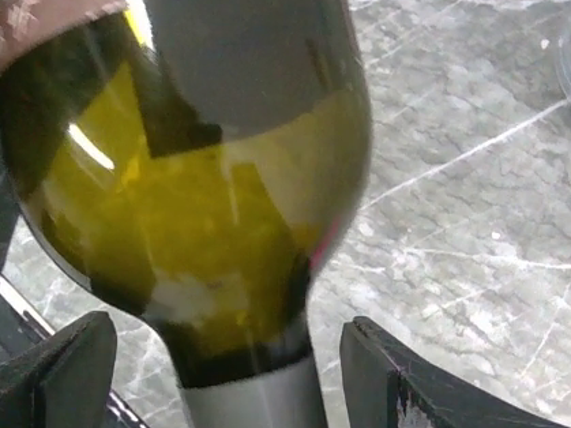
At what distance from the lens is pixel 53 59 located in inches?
3.76

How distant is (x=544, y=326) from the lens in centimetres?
33.8

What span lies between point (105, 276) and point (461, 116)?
28.7 centimetres

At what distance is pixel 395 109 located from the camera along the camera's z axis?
0.36 m

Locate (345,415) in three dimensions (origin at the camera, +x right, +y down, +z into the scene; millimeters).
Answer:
(37, 127, 367)

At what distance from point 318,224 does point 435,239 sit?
0.26 m

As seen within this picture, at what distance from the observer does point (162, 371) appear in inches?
15.86

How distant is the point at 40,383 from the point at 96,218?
29mm

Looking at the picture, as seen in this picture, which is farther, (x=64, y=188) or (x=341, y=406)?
(x=341, y=406)

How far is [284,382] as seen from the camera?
0.365 ft

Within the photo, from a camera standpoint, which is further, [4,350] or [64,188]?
[4,350]

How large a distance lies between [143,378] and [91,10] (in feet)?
1.16

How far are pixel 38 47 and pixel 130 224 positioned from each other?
0.03 meters

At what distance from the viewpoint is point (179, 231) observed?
9.9cm

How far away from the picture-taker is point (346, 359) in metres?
0.14

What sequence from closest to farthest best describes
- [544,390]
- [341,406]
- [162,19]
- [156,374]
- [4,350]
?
1. [162,19]
2. [544,390]
3. [341,406]
4. [156,374]
5. [4,350]

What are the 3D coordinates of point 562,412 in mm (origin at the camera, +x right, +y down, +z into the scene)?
(155, 112, 335)

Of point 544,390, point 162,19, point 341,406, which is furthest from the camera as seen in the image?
point 341,406

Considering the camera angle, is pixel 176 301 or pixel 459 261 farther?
pixel 459 261

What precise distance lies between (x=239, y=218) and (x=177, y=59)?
2.8 cm

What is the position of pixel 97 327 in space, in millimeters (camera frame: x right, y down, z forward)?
(-42, 26, 129)

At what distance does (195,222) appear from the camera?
9.9 cm

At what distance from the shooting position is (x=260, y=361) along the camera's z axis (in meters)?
0.11
